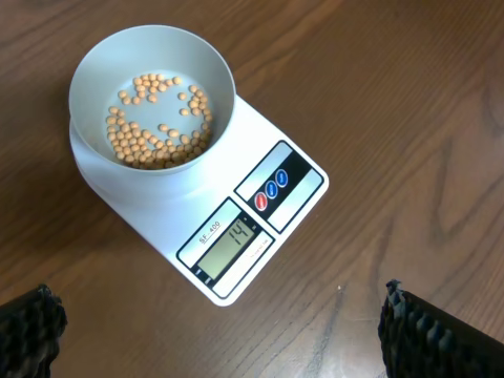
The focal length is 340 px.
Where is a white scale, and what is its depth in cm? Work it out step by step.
Position in the image: (251, 137)
Edges: (137, 230), (251, 107)
Size in pixels = √((251 - 137)² + (230 - 107)²) = 168 px
Real size ≈ 15.1 cm
Depth = focal length · real size / size in pixels = 340 · 15.1 / 168 = 30.6 cm
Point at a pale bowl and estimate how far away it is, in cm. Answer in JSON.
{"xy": [95, 72], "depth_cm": 26.0}
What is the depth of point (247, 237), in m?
0.291
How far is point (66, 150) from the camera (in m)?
0.318
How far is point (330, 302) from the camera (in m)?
0.297
